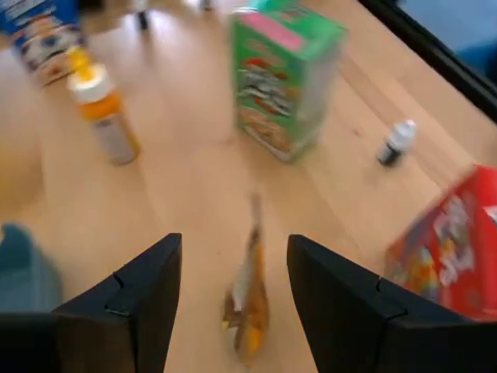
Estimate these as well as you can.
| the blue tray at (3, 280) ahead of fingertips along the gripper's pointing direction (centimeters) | 13.6 |
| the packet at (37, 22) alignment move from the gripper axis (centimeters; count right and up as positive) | [-18.2, 10.1] |
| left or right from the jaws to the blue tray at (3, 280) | left |
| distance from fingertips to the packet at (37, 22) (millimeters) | 353 |
